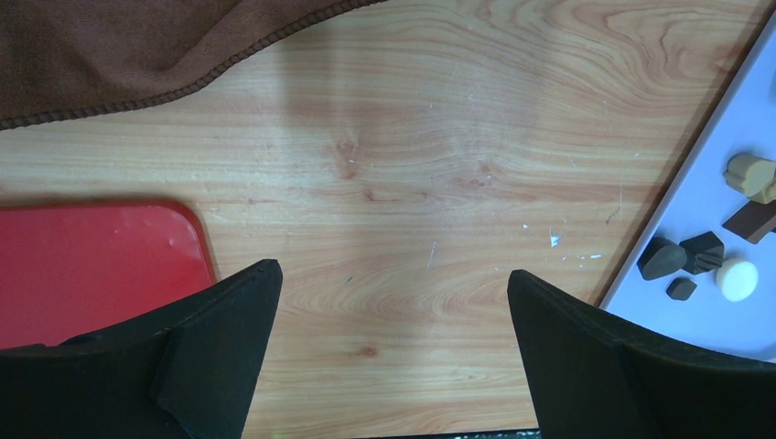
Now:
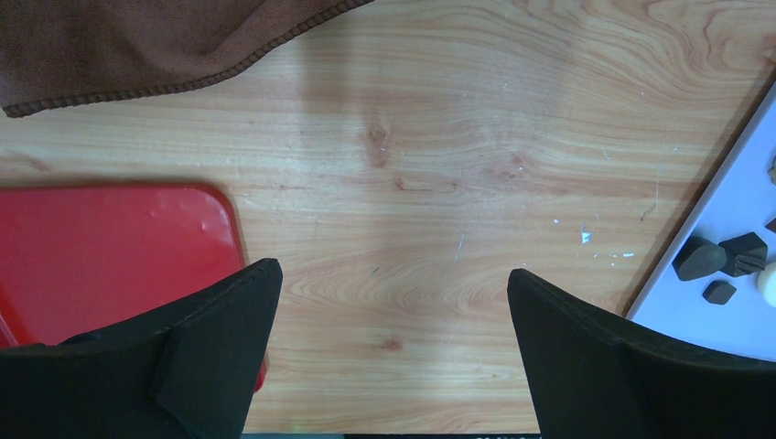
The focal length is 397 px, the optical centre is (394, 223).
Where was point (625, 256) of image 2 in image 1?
[592, 258]
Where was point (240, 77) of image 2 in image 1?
[202, 92]
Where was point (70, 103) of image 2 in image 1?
[19, 124]
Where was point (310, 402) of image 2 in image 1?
[289, 411]
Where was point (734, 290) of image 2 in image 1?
[695, 286]
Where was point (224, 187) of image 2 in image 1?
[191, 202]
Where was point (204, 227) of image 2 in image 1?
[172, 243]
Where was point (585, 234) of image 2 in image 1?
[553, 238]
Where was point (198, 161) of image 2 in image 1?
[162, 177]
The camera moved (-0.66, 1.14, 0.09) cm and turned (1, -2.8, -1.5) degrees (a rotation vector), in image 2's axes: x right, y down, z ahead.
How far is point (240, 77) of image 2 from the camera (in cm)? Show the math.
Match in image 1: (202, 92)
Lens distortion: small
Without the rotation = (202, 92) rotated by (-1, 2.8, 1.5) degrees = (230, 98)
Parallax in y = 98 − 77 = 21 px
Pixels from centre = 98 − 223 = -125 px
Depth = (focal length × move down − pixels from centre × move ahead) / parallax = (397 × 1.14 − (-125) × 0.09) / 21 = (452.58 − (-11.25)) / 21 = 463.83 / 21 = 22.1 cm
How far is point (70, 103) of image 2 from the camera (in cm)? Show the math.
Match in image 1: (19, 124)
Lens distortion: small
Without the rotation = (19, 124) rotated by (-1, 2.8, 1.5) degrees = (58, 126)
Parallax in y = 126 − 103 = 23 px
Pixels from centre = 126 − 223 = -97 px
Depth = (focal length × move down − pixels from centre × move ahead) / parallax = (397 × 1.14 − (-97) × 0.09) / 23 = (452.58 − (-8.73)) / 23 = 461.31 / 23 = 20.1 cm
